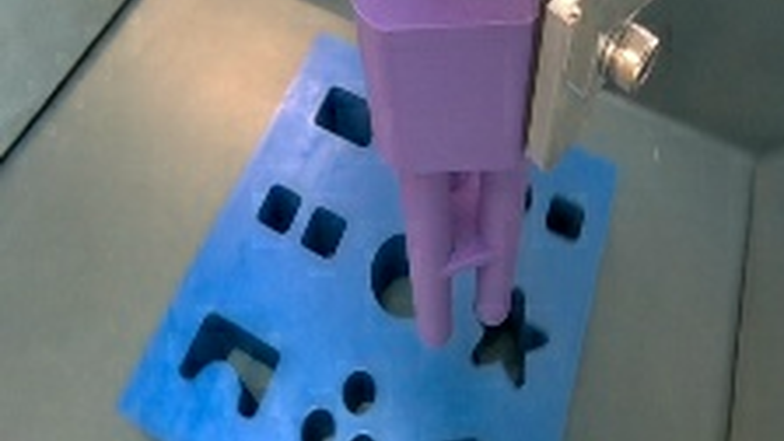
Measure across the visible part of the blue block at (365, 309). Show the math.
Physical size ≈ 22.3 cm
Edges: (214, 229), (564, 414)
Size in pixels = √((564 − 214)² + (414 − 229)²) = 396 px
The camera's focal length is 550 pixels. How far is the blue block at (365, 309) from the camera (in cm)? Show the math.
Depth = focal length × physical size / size in pixels = 550 × 22.3 / 396 = 31.0 cm
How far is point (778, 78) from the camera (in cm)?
38.8
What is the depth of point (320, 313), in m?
0.32
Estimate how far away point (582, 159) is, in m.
0.36
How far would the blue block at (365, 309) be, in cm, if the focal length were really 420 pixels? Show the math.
Depth = focal length × physical size / size in pixels = 420 × 22.3 / 396 = 23.7 cm
